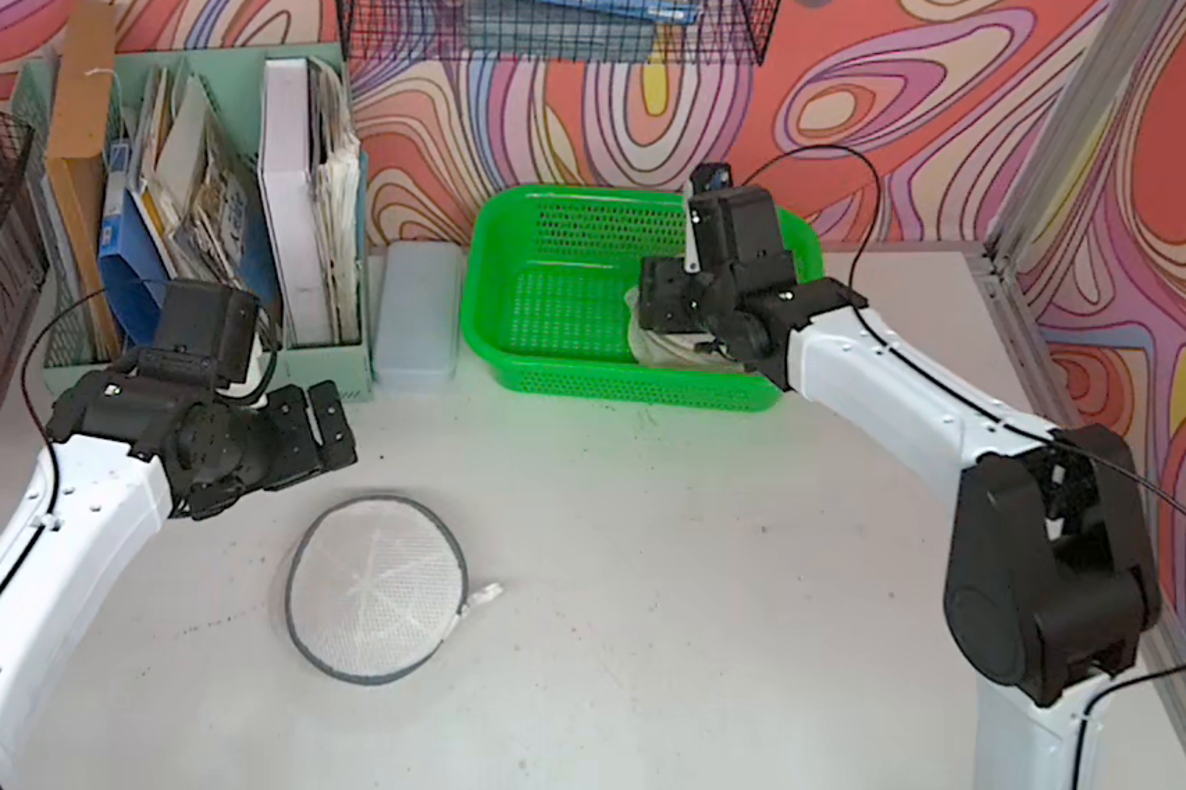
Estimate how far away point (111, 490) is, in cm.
52.2
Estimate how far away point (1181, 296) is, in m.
0.955
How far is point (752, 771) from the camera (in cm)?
84.8
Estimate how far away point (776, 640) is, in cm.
91.6
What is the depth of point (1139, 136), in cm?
103.0
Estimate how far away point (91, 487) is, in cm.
52.3
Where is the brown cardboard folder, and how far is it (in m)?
(84, 128), 0.858 m
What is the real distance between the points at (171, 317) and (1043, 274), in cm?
102.7
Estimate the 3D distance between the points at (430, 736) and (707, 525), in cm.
34.3
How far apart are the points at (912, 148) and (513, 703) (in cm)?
76.5
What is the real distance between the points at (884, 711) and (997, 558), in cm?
43.6
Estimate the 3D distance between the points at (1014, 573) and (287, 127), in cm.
71.3
